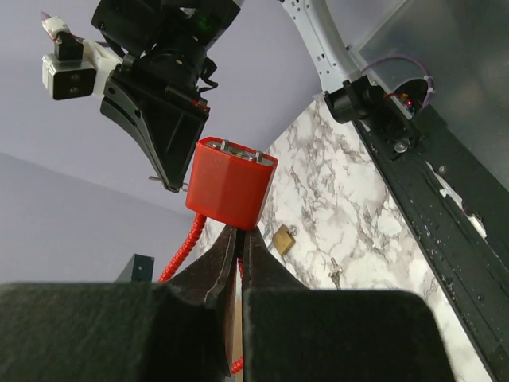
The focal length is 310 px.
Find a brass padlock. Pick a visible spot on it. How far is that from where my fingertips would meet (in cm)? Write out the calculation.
Where the fingertips would meet: at (243, 234), depth ≈ 14.9 cm
Brass padlock: at (283, 240), depth ≈ 78.3 cm
Forward = object depth - fingertip depth = 78.3 - 14.9 = 63.4 cm
Right of the fingertips ≈ 7.4 cm
Down from the fingertips ≈ 9.6 cm
Straight-line distance = √(forward² + right² + down²) = √(63.4² + 7.4² + 9.6²) = 64.5 cm
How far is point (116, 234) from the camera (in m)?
1.004
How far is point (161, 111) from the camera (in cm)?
31.1
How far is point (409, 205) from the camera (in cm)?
55.8
